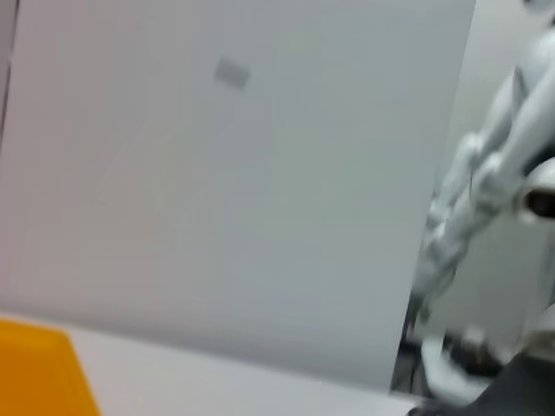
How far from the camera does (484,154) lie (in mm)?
2078

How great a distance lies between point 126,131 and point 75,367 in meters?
0.33

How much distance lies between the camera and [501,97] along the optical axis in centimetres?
209.2

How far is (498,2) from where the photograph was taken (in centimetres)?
235.8

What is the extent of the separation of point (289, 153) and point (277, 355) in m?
0.19

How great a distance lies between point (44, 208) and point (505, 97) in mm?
1546

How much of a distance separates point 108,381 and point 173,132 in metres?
0.22

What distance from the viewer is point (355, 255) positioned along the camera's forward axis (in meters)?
0.77

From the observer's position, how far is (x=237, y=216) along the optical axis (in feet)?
2.51

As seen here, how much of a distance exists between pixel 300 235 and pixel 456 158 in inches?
57.90

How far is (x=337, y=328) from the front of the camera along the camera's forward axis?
2.575 ft

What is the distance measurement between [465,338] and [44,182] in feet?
5.38

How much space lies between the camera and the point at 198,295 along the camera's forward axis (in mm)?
782

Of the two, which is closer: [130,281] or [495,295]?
[130,281]

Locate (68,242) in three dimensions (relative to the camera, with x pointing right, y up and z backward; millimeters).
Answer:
(-192, -31, -777)

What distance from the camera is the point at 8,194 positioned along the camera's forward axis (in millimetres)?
771

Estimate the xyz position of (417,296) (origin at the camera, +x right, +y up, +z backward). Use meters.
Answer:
(0.342, -0.217, -2.019)

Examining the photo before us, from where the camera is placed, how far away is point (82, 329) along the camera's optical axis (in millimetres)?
781

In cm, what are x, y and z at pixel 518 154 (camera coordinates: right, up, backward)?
(52.9, 11.7, -180.2)

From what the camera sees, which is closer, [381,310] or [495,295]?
[381,310]

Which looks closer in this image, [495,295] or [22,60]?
[22,60]
